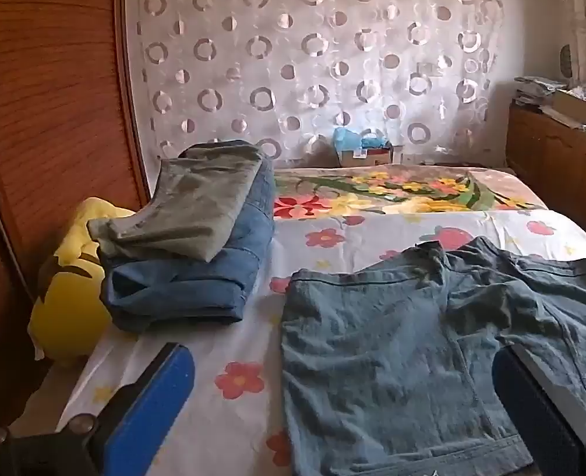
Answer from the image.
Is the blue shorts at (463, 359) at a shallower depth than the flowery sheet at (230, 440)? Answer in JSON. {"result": false}
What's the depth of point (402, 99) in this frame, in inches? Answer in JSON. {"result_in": 77.8}
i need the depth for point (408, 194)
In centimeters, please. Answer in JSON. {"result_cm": 129.1}
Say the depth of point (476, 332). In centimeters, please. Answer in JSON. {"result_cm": 29.5}
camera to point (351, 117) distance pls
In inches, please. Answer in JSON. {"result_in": 81.4}
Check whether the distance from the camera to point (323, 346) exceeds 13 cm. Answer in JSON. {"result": true}
